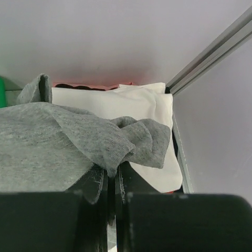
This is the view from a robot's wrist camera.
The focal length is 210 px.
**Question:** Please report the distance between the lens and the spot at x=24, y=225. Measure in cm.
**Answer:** 3.0 cm

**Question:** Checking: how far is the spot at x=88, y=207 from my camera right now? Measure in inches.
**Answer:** 1.6 in

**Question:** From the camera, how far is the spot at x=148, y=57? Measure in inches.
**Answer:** 16.4 in

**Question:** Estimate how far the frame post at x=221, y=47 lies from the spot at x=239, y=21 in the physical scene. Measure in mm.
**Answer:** 53 mm

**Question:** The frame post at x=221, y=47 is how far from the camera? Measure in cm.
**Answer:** 39.7 cm

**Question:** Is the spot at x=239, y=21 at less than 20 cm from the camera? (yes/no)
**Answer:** No

